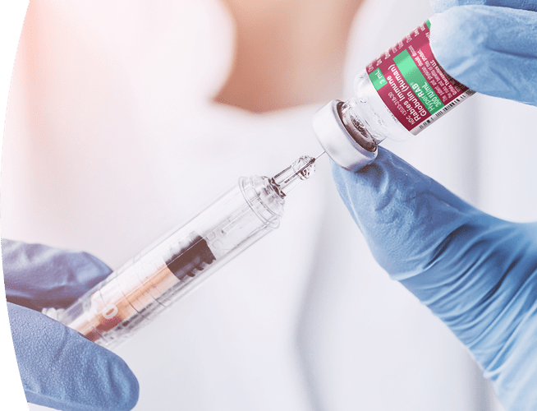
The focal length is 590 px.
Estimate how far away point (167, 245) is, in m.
0.194
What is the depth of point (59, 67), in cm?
19.5
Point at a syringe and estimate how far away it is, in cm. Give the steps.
Location: (181, 259)
Edges: (78, 330), (322, 153)
Size in the image = √((322 - 78)² + (330 - 153)²) = 301 px
Real size ≈ 9.9 cm
Distance = focal length × real size / size in the image = 590 × 9.9 / 301 = 19.4 cm
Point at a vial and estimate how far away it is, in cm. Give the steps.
Location: (388, 102)
Edges: (326, 151), (438, 62)
Size in the image = √((438 - 326)² + (151 - 62)²) = 143 px
Real size ≈ 3.9 cm
Distance = focal length × real size / size in the image = 590 × 3.9 / 143 = 16.1 cm
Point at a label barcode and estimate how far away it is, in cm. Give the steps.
Location: (442, 111)
Edges: (412, 133), (472, 90)
Size in the image = √((472 - 412)² + (133 - 90)²) = 74 px
Real size ≈ 2.0 cm
Distance = focal length × real size / size in the image = 590 × 2.0 / 74 = 15.9 cm
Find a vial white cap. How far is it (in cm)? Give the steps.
Location: (339, 140)
Edges: (318, 111), (360, 168)
Size in the image = √((360 - 318)² + (168 - 111)²) = 71 px
Real size ≈ 2.0 cm
Distance = focal length × real size / size in the image = 590 × 2.0 / 71 = 16.6 cm
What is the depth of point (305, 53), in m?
0.195
